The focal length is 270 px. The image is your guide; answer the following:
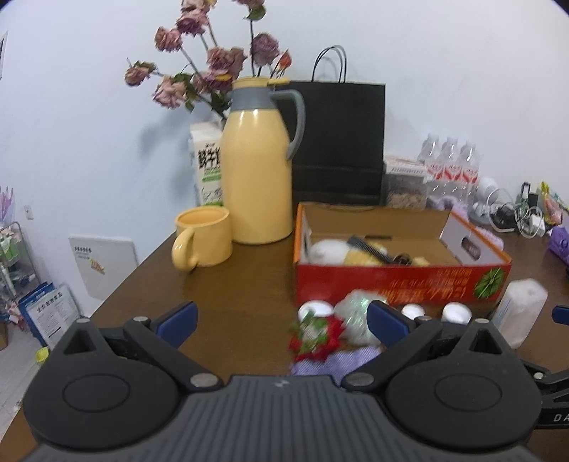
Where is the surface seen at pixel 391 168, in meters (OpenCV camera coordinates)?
(0.231, -0.147, 0.519)

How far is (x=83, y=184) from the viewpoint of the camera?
812 mm

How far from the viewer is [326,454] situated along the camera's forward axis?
1.44 inches

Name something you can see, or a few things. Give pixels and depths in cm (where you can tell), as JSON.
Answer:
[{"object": "milk carton", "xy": [207, 165], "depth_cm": 55.4}, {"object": "black paper bag", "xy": [337, 142], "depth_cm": 56.1}, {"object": "yellow thermos jug", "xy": [260, 173], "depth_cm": 45.4}, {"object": "red flower decoration", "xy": [315, 335], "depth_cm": 24.4}, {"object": "translucent plastic bottle", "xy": [520, 311]}, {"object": "yellow mug", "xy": [203, 242], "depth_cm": 41.4}]

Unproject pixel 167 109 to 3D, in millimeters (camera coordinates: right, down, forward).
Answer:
(-344, -380, 672)

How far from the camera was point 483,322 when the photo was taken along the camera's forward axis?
0.079 m

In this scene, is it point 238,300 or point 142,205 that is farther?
point 142,205

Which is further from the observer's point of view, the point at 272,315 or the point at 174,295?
the point at 174,295

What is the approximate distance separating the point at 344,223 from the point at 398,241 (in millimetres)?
122

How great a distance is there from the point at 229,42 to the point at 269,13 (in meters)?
0.137

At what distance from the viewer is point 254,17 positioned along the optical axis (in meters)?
0.343

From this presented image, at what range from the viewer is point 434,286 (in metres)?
0.302

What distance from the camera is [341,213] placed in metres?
0.505

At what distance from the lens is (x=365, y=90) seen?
49.6cm

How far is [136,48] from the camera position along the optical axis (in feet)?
1.916

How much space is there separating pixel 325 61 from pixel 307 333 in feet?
2.106

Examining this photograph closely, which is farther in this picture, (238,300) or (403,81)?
(403,81)

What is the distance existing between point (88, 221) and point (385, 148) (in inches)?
43.96
